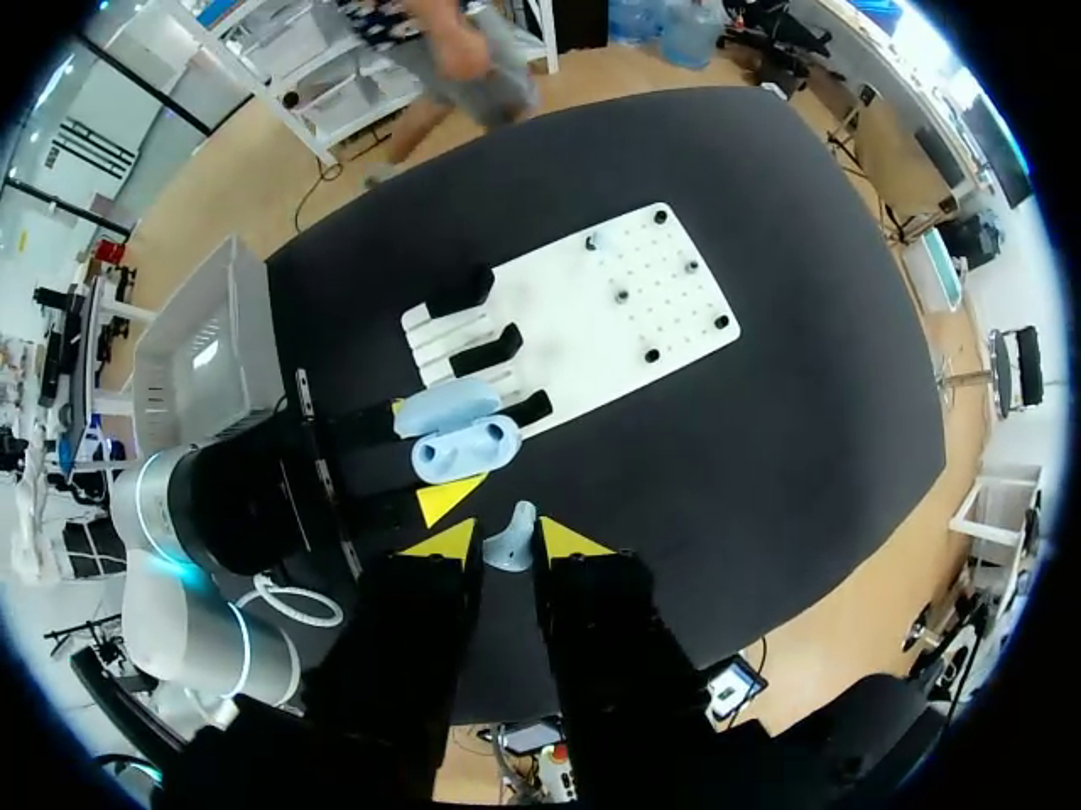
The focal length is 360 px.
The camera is 13 inches above the work surface.
